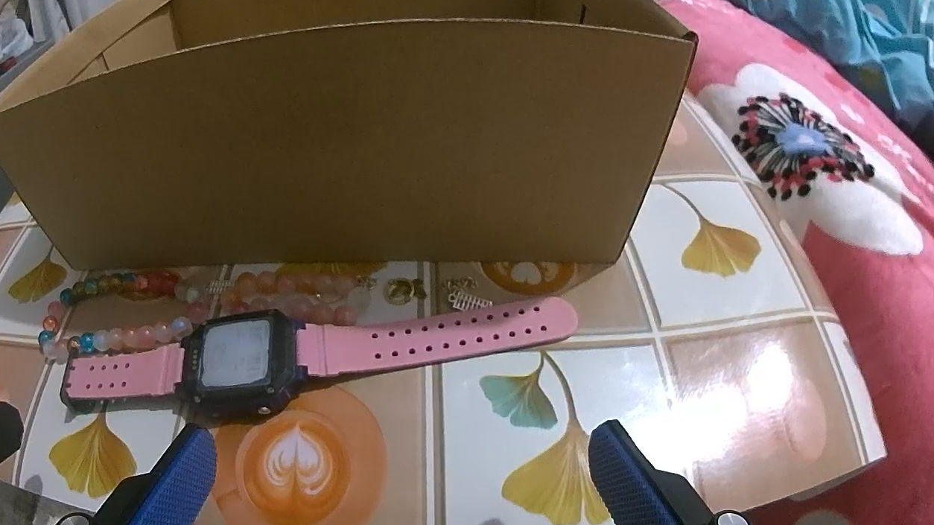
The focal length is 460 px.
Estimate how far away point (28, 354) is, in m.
0.187
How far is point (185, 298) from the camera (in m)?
0.201
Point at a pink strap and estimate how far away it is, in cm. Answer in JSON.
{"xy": [329, 350], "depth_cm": 17.5}
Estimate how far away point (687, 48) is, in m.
0.108
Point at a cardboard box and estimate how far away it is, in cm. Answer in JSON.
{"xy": [474, 91], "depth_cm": 13.2}
